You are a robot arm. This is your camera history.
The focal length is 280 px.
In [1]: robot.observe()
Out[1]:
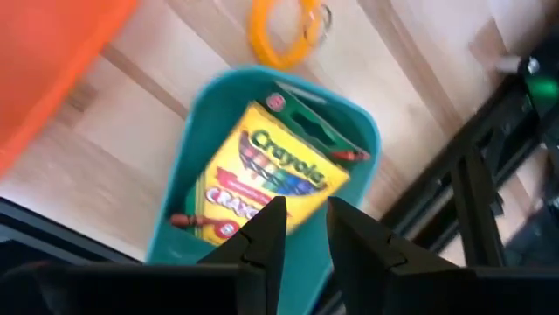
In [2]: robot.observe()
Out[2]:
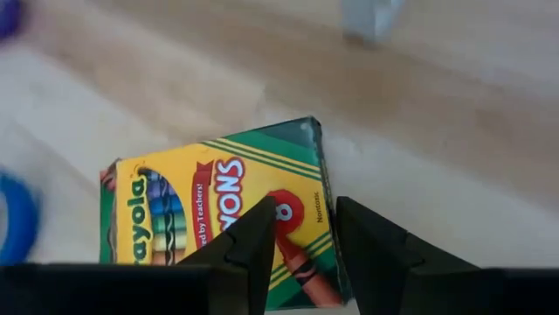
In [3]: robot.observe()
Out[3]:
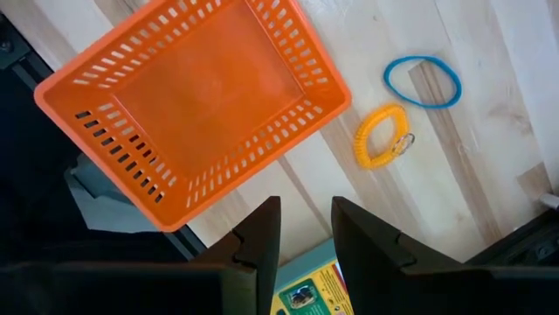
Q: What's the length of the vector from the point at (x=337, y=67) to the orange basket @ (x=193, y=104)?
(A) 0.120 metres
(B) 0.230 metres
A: (A)
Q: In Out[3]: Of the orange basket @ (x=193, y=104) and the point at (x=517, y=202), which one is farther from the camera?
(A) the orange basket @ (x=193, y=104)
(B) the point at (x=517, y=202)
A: (B)
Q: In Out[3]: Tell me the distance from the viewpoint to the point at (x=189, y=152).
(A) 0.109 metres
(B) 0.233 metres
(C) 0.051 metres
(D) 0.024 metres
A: (B)
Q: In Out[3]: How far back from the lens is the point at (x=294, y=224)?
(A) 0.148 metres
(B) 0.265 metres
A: (B)
